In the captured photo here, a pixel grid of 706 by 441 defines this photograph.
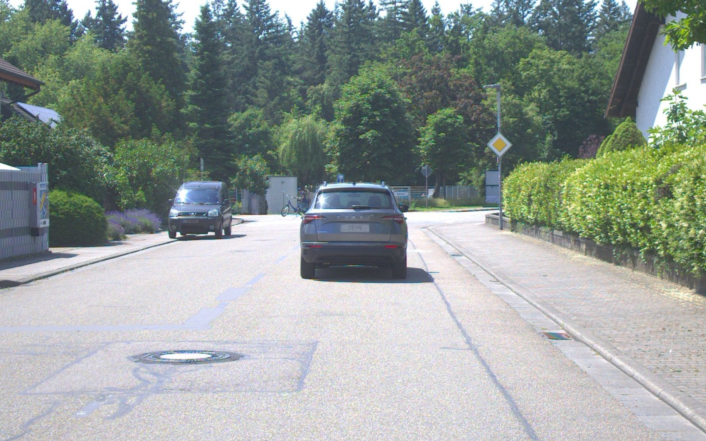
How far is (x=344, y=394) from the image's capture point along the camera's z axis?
9.97 metres

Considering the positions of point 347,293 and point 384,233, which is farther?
point 384,233

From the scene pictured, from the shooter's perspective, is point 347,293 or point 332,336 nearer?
point 332,336

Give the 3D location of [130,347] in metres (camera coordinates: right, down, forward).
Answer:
(-2.05, 1.17, 12.55)

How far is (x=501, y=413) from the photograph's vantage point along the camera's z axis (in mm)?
9178

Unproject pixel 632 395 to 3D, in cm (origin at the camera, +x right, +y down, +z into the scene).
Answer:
(208, 129, 1010)

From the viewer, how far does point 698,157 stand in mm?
19543

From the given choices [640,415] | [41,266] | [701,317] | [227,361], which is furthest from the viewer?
[41,266]

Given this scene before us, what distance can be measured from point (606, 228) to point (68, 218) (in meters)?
16.6

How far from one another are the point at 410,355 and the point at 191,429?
159 inches

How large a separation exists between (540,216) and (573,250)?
607 centimetres

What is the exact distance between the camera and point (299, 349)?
12581 mm

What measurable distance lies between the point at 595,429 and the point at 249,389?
8.86 feet

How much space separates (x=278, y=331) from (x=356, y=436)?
6.08 meters

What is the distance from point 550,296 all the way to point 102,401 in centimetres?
1004

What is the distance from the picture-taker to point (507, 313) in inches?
647

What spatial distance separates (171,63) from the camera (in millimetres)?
66489

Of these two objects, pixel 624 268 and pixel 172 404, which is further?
pixel 624 268

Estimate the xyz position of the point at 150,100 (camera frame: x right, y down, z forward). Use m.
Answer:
(-9.59, -5.63, 64.37)

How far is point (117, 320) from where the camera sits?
1517 centimetres

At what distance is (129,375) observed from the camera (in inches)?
427

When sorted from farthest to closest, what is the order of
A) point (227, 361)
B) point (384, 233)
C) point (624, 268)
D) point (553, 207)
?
point (553, 207) > point (624, 268) > point (384, 233) > point (227, 361)

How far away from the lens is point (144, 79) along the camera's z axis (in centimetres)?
6230
